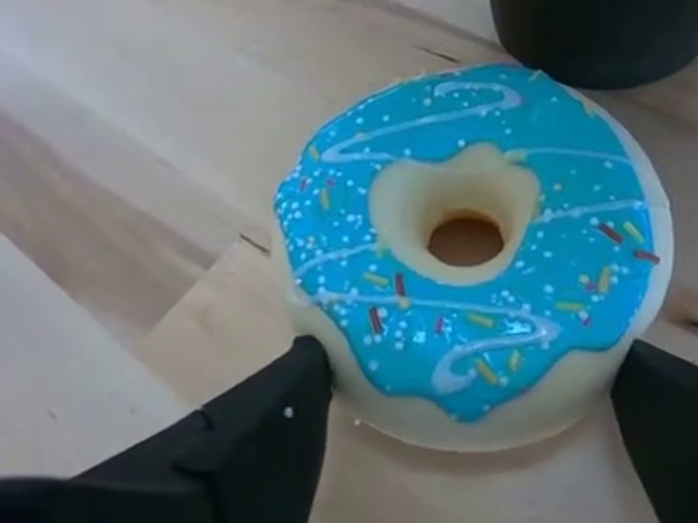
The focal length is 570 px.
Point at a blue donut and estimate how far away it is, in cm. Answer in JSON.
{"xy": [456, 344], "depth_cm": 9.4}
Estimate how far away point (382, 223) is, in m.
0.107
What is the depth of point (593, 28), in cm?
13.2
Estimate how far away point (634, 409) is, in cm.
9.6
